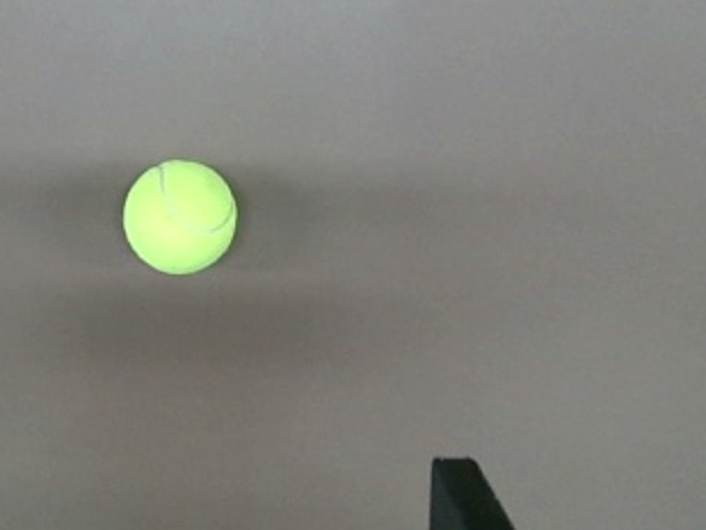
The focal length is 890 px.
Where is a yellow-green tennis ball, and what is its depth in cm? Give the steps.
Position in the image: (179, 202)
Endpoints: (124, 217), (236, 217)
Span in pixels = 236 − 124 = 112 px
Actual span ≈ 5.9 cm
Distance = focal length × actual span ÷ span in pixels = 890 × 5.9 ÷ 112 = 46.9 cm
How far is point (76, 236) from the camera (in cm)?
55.1
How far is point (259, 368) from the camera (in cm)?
56.6
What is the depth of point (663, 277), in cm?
55.6
